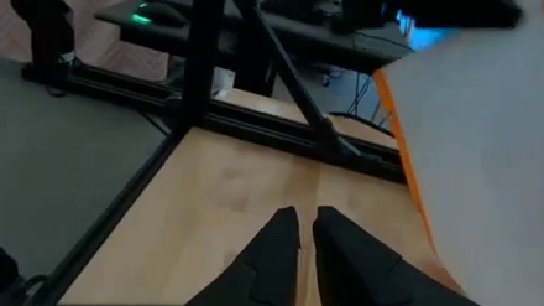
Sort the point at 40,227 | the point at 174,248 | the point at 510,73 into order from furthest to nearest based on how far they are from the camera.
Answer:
the point at 40,227 > the point at 174,248 > the point at 510,73

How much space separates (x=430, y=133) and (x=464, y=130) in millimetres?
25

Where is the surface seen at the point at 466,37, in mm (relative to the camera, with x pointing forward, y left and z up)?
(302, -146, 86)

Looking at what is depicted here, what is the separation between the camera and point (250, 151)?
0.599 m

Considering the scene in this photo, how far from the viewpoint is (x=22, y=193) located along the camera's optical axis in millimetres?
1604

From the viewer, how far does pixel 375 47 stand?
89.9 cm

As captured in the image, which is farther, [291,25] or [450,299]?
[291,25]

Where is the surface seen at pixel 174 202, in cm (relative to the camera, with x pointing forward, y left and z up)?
(46.5, 11.2, -5.7)

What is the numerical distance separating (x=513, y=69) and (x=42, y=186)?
1803 mm

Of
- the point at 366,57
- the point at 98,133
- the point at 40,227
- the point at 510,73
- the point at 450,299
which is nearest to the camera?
the point at 450,299

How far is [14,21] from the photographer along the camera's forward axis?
2245mm

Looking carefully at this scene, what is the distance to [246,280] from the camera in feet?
0.215

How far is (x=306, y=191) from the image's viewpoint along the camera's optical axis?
1.775ft

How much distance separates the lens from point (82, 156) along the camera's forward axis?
189.1cm

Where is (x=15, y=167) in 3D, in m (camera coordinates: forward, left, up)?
(1.731, 1.120, -0.065)

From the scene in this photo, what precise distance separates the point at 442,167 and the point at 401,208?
248 millimetres

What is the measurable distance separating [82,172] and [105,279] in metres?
1.599

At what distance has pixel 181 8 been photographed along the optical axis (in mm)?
1016

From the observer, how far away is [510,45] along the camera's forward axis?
28.4 centimetres

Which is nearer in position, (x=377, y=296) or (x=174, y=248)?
(x=377, y=296)

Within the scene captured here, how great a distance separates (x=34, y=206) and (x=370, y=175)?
145.7 centimetres

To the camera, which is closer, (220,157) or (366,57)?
(220,157)

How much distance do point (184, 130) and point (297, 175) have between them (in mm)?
182
